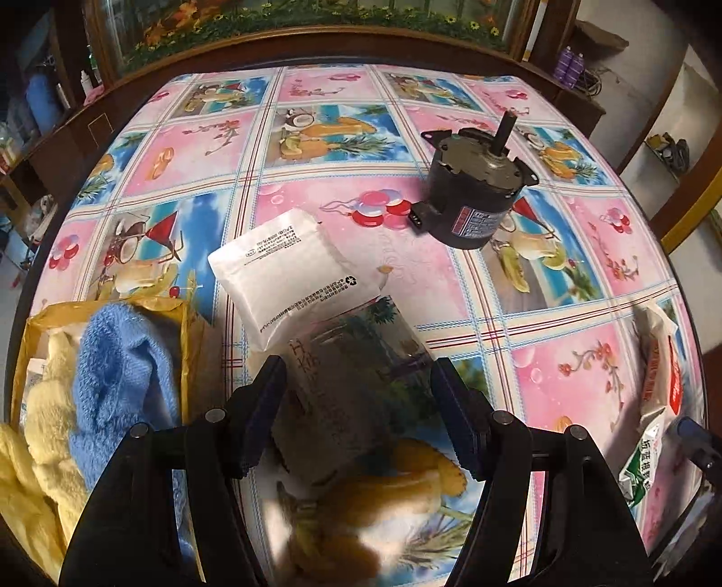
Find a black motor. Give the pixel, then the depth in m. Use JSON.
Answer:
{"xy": [474, 194], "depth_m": 0.132}

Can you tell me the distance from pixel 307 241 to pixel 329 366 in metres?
0.073

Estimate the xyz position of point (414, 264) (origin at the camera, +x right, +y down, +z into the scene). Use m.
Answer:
(0.034, -0.019, 0.165)

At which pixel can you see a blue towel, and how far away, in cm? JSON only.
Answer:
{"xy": [122, 361], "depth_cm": 8.0}

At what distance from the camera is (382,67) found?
0.347 metres

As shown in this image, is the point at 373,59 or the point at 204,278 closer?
the point at 204,278

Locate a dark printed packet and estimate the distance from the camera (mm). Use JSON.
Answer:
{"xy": [357, 361], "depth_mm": 125}

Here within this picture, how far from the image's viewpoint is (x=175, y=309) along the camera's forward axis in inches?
3.85

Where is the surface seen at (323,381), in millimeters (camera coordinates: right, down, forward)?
(-15, 38, 119)

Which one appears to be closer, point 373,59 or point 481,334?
point 481,334

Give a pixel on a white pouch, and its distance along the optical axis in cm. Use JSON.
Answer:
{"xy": [293, 276], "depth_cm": 14.4}

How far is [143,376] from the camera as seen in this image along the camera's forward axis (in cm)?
8.3

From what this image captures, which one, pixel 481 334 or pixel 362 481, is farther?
pixel 481 334

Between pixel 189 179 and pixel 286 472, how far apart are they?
23.1 cm

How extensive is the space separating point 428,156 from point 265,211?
0.149 metres

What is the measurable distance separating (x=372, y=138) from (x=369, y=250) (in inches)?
5.21

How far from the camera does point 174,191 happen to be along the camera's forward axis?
0.612 feet

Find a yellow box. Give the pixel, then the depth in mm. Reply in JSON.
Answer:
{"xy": [190, 343], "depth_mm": 95}

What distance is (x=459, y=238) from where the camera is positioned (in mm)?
163

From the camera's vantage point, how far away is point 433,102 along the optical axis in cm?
28.5

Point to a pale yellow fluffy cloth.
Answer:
[50, 434]

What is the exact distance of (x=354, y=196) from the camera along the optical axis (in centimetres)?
18.9

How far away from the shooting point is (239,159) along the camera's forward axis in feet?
0.673
